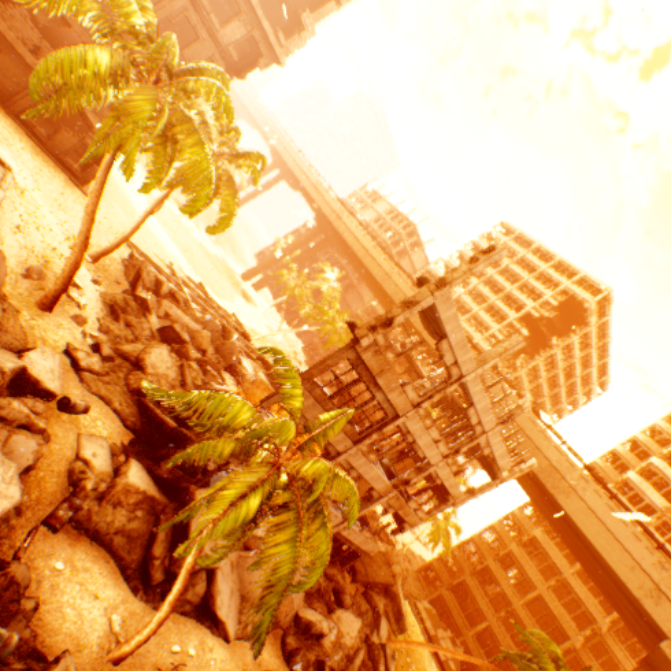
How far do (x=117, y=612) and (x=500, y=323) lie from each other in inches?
2313

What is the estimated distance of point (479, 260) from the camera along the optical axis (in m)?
15.0

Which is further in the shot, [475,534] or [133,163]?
[475,534]

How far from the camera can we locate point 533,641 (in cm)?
2126

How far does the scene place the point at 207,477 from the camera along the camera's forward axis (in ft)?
55.2

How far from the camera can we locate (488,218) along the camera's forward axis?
36282 mm

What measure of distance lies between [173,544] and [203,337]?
16.1 metres

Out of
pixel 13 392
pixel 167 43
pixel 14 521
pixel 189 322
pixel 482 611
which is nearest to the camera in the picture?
pixel 14 521

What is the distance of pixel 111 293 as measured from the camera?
75.1 feet

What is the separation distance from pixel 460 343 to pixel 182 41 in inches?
1346

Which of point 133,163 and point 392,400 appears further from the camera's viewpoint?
point 392,400

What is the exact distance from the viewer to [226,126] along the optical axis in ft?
87.2

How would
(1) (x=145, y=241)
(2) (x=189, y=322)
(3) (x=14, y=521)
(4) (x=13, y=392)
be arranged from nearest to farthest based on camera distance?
(3) (x=14, y=521), (4) (x=13, y=392), (2) (x=189, y=322), (1) (x=145, y=241)

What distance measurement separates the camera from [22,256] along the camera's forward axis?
19.2 metres

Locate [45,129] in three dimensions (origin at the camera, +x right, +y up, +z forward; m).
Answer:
(-18.54, 13.11, 31.55)

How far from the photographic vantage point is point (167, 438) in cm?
1888

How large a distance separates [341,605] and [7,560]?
57.5ft

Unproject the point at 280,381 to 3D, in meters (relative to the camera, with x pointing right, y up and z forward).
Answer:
(-1.26, -1.14, 10.48)

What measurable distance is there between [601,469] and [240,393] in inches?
1795

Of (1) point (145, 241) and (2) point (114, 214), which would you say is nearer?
(2) point (114, 214)

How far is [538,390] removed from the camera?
6867cm

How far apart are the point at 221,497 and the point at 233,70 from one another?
3336 centimetres

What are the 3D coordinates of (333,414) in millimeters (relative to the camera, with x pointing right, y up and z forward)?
(-5, -2172, 11725)
